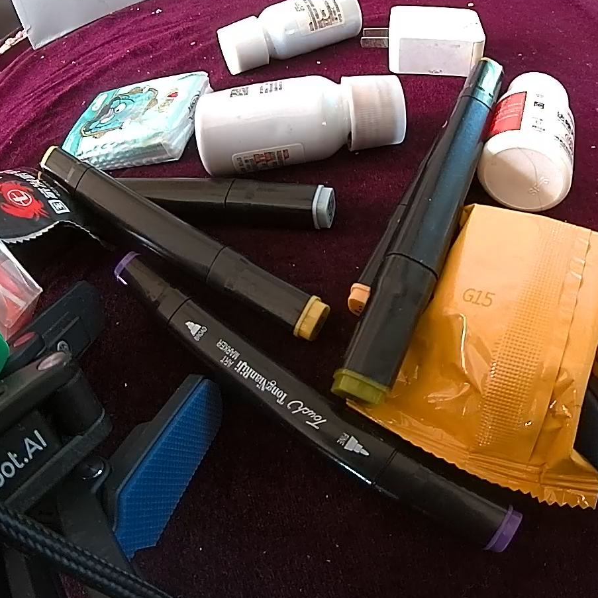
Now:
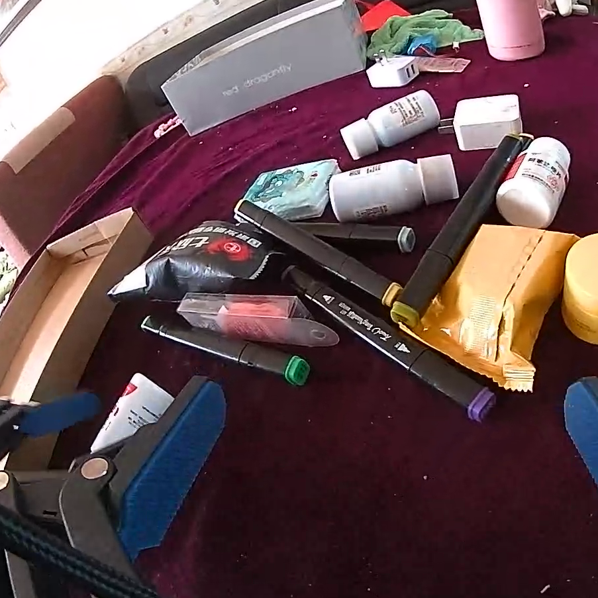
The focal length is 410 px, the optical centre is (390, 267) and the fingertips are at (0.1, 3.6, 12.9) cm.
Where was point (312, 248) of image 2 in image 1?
[156, 227]
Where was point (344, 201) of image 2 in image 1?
[220, 141]
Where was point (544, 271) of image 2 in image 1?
out of view
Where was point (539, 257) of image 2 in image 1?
[595, 286]
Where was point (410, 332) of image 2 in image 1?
[368, 413]
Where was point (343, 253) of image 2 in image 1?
[212, 239]
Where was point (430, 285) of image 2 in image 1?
[403, 325]
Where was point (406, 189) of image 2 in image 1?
[324, 125]
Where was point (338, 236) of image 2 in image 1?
[206, 201]
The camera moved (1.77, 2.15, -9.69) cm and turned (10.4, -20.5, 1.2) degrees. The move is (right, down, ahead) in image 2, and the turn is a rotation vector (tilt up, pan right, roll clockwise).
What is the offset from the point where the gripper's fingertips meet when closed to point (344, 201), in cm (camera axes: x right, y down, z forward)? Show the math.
Same point in image 1: (220, 141)
Lens distortion: too large to triangulate
Estimated depth ~ 24.7 cm
Right of the camera = (x - centre x) * depth / focal length = (344 - 390) * 24.7 / 410 = -2.8 cm
Down from the camera = (y - centre y) * depth / focal length = (201 - 267) * 24.7 / 410 = -4.0 cm
Offset = (right, down, depth) - fingertips = (-2.8, -4.0, 24.7) - (0.1, 3.6, 12.9) = (-2.9, -7.6, 11.8) cm
If I closed now, would that point be between the fingertips? no
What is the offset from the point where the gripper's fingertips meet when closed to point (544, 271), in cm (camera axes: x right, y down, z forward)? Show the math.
Same point in image 1: out of view, so can't triangulate
Estimated depth ~ 16.1 cm
Right of the camera ~ 6.4 cm
Down from the camera ~ 0.2 cm
Offset = (right, down, depth) - fingertips = (6.4, 0.2, 16.1) - (0.1, 3.6, 12.9) = (6.3, -3.4, 3.2) cm
If I closed now, would that point be between the fingertips? no
